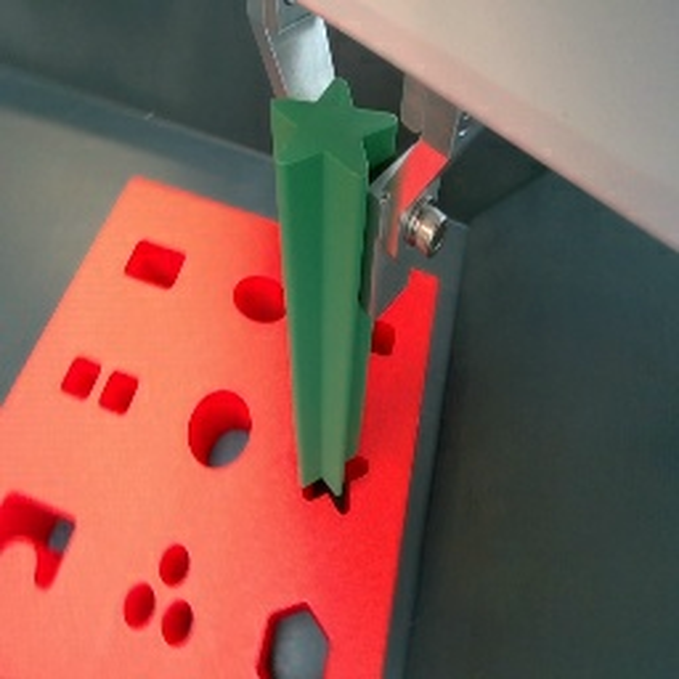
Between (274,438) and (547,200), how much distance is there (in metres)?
0.24

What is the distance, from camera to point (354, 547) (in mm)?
212

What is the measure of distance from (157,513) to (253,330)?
0.09 meters

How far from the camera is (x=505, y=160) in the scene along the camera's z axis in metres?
0.32

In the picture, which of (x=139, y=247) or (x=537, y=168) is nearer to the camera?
(x=139, y=247)

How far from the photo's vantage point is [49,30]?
380 mm

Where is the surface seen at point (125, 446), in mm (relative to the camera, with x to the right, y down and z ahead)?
(-113, 44, 226)

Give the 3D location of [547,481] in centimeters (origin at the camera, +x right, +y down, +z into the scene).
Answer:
(11.4, 5.6, 21.8)

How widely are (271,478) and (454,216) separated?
0.785 feet

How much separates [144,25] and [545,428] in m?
0.39

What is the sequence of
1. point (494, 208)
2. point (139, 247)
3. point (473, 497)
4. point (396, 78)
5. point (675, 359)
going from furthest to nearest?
1. point (494, 208)
2. point (396, 78)
3. point (139, 247)
4. point (473, 497)
5. point (675, 359)

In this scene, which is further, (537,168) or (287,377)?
(537,168)

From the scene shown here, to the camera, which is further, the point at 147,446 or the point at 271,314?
the point at 271,314

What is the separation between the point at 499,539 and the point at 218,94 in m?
0.34

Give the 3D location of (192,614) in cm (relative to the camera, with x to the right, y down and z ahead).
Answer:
(-7.1, 10.4, 20.8)

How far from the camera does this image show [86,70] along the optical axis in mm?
391

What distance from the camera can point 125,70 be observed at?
37.8cm

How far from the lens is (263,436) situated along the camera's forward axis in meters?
0.23

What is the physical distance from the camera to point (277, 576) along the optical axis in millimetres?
206

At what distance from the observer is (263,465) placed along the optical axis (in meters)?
0.23

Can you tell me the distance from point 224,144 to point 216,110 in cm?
2.3

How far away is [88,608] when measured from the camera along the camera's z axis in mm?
196

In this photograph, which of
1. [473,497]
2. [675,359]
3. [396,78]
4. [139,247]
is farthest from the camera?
[396,78]
